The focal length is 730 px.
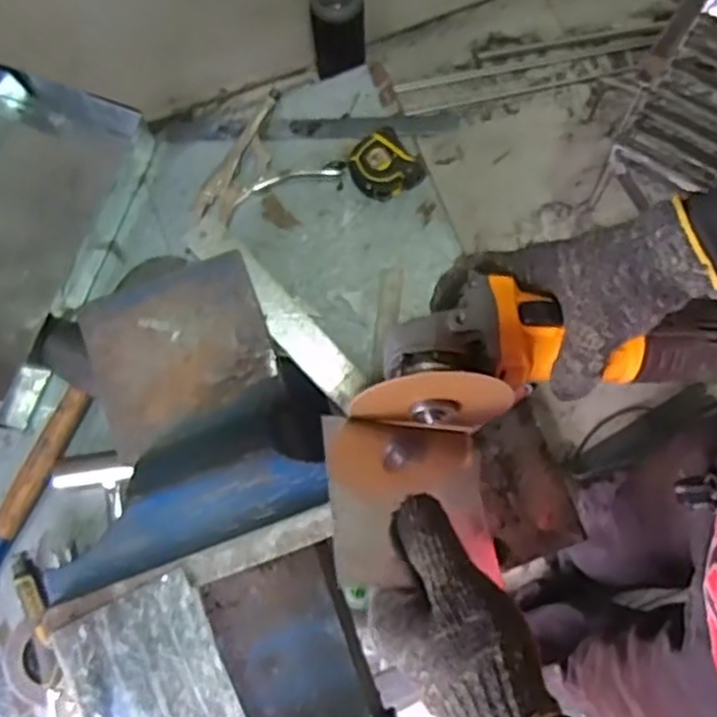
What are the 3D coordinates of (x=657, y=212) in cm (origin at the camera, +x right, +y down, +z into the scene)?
(18.0, -8.8, 43.5)

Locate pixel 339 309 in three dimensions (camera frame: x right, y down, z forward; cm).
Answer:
(-2.2, -5.5, 82.8)

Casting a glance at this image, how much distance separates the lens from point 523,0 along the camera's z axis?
4.930ft

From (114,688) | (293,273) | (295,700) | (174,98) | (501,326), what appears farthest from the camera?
(174,98)

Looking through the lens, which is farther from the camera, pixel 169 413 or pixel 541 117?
pixel 541 117

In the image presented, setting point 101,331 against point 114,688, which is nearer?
point 114,688

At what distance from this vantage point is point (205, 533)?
539mm

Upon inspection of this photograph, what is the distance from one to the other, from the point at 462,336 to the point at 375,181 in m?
0.427

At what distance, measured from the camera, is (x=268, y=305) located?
31.03 inches

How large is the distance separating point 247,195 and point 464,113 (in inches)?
30.00

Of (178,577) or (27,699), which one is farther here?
(27,699)

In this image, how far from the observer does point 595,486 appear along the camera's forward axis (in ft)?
3.499

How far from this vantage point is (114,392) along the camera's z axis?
63.1 cm

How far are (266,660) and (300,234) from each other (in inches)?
18.23

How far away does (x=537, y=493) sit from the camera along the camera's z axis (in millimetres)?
770

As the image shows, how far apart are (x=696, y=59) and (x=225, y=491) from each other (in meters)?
0.916

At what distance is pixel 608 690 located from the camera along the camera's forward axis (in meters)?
0.739

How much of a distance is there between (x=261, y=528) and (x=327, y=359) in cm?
29.8

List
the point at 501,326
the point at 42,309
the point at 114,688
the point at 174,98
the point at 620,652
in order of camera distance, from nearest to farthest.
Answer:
the point at 501,326
the point at 114,688
the point at 620,652
the point at 174,98
the point at 42,309

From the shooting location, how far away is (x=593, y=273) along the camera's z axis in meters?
0.440

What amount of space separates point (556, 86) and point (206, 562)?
127.8 centimetres

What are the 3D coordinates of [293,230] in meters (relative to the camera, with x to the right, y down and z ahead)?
(-0.075, -0.148, 0.848)

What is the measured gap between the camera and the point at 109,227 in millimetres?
855
